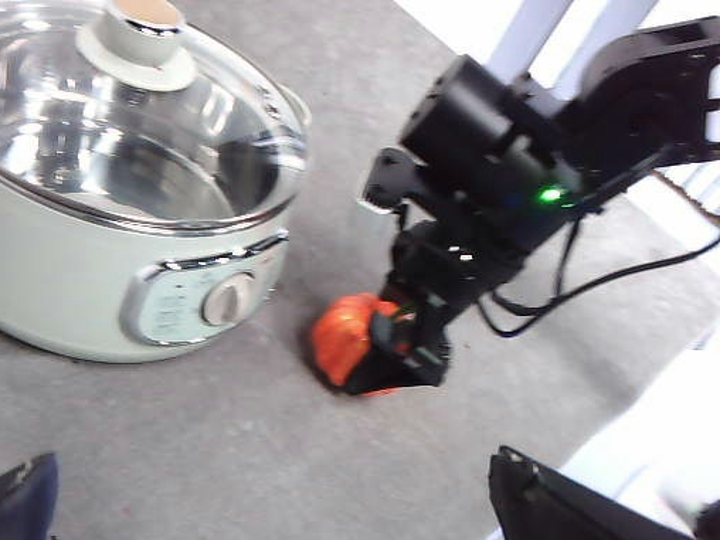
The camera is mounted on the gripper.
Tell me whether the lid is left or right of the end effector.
Left.
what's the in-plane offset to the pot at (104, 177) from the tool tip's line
Left by 13.7 centimetres, up by 1.4 centimetres.
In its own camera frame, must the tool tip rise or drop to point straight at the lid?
Up.
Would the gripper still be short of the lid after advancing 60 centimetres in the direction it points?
No.
